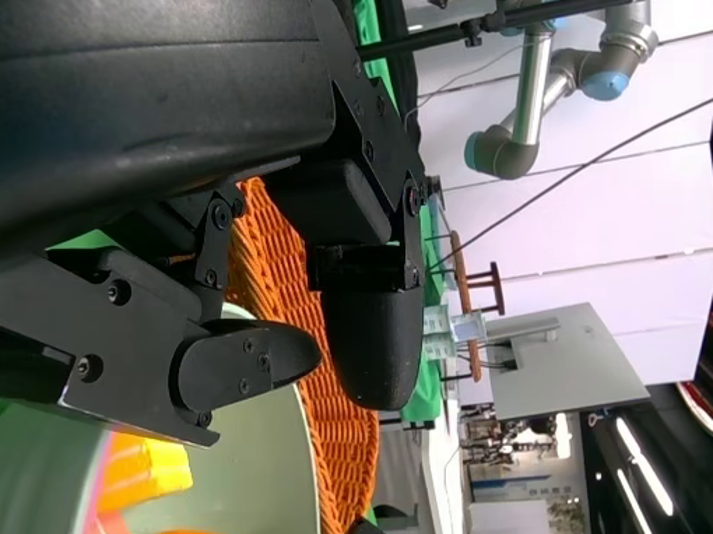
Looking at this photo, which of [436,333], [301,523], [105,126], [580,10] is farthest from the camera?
[436,333]

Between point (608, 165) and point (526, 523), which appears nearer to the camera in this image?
point (608, 165)

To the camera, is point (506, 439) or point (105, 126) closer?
point (105, 126)

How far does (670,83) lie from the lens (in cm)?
176.9

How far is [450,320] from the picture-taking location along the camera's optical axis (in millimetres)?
1071

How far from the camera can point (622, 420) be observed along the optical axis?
197.88 inches

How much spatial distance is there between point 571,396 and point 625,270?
913mm

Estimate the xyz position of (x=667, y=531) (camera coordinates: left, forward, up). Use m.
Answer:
(-2.949, 5.066, -2.513)

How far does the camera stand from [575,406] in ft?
4.193

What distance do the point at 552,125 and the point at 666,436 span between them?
434.6 centimetres

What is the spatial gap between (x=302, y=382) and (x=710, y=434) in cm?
540.7

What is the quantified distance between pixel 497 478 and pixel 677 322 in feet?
11.510

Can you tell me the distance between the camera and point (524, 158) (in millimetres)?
1486

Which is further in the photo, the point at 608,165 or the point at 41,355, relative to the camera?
the point at 608,165

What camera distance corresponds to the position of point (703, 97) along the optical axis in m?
1.779

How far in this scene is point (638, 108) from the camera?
182.0 centimetres

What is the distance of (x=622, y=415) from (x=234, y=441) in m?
5.567

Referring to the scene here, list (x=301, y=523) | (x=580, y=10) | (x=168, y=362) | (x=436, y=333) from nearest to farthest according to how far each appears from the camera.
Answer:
1. (x=168, y=362)
2. (x=301, y=523)
3. (x=580, y=10)
4. (x=436, y=333)

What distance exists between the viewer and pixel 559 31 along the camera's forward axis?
1.603 m

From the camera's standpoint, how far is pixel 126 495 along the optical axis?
0.210 m

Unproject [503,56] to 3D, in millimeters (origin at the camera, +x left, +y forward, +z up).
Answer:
(-477, 1794, 680)

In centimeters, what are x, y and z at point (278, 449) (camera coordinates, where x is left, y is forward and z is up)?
(4.3, 29.7, -10.1)

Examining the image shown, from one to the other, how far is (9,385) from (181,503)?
0.226m
